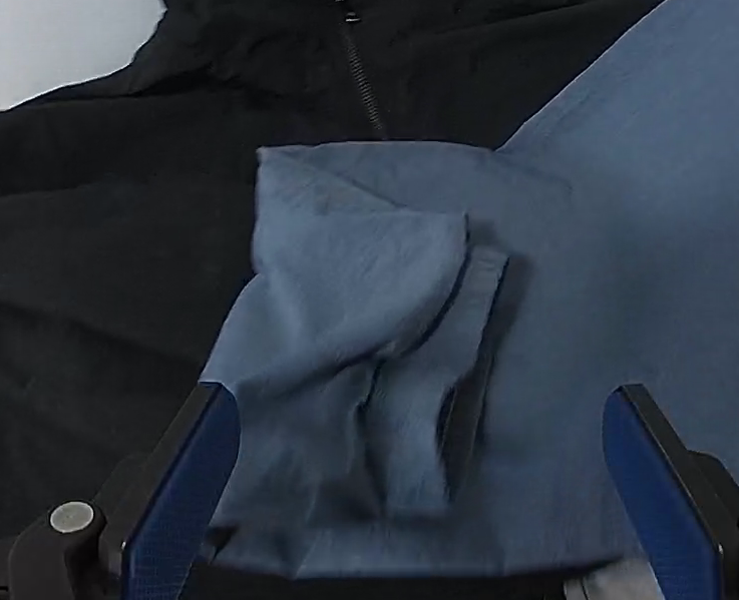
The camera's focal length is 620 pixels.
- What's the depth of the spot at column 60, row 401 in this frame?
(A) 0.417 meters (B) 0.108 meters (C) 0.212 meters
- (C) 0.212 meters
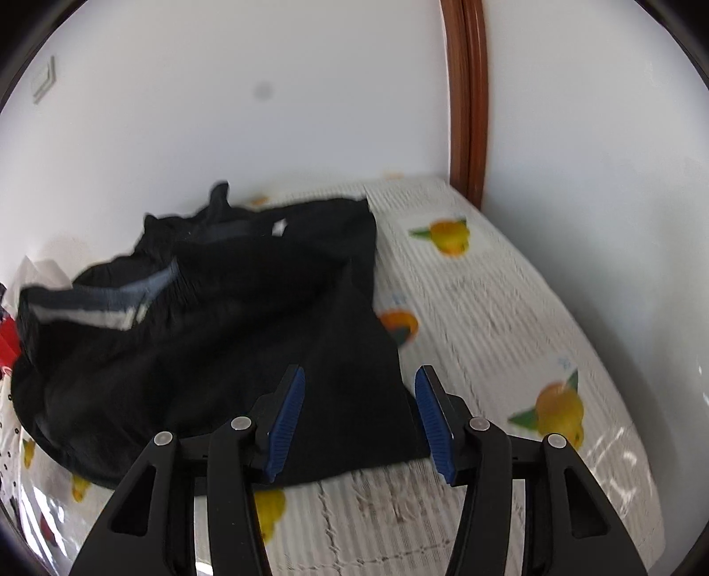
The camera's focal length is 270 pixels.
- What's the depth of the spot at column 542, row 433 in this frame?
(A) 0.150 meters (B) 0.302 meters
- (A) 0.150 meters
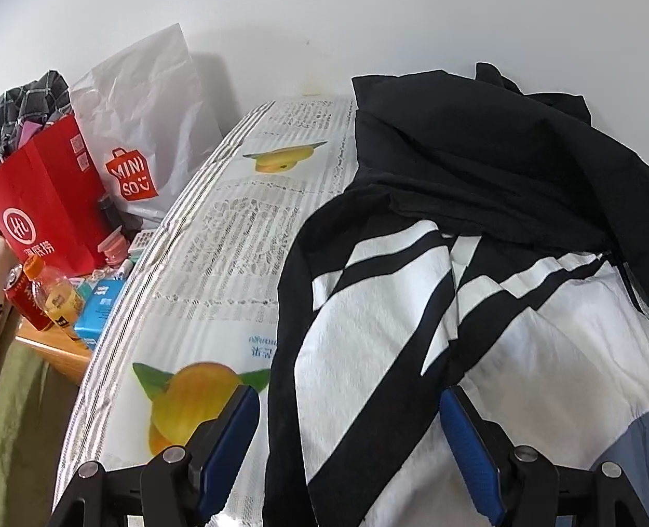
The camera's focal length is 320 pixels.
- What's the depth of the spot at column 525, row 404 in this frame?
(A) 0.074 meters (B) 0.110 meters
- (B) 0.110 meters
